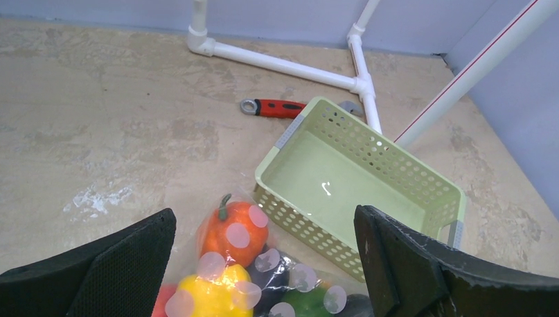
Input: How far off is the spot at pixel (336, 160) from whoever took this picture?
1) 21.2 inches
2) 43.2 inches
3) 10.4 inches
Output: 1)
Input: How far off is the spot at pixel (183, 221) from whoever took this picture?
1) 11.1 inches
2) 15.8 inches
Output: 2)
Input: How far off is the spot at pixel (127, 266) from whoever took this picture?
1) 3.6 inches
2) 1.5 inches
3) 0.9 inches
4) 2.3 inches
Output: 1)
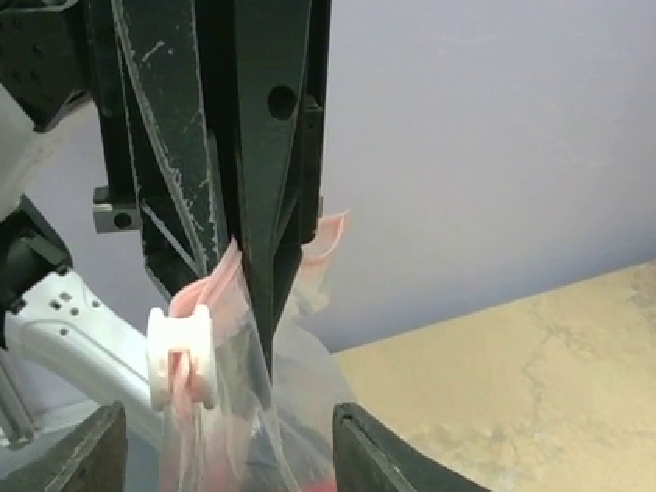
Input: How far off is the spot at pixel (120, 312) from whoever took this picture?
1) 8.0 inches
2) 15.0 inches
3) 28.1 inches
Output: 3)
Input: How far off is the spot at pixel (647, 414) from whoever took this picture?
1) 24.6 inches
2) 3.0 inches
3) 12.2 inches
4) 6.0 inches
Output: 1)
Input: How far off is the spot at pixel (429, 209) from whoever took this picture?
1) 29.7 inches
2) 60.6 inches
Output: 1)
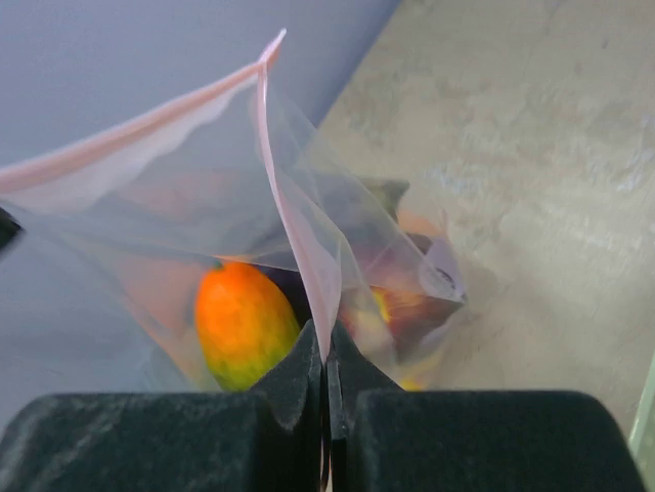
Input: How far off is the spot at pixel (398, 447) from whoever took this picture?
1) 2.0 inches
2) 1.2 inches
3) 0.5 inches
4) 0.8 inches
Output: 2)
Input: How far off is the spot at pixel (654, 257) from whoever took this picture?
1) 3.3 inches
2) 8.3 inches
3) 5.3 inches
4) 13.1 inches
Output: 4)
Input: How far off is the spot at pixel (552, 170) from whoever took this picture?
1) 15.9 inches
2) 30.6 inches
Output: 1)
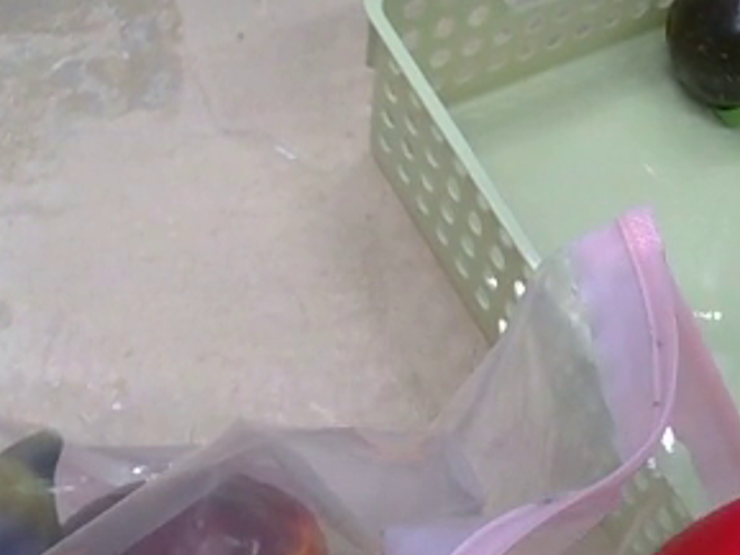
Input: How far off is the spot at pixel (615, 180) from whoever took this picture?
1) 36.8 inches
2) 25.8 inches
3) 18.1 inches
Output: 3)
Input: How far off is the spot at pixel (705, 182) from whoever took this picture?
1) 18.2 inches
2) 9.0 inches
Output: 1)
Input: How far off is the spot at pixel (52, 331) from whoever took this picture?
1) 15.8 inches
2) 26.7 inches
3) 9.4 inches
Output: 1)
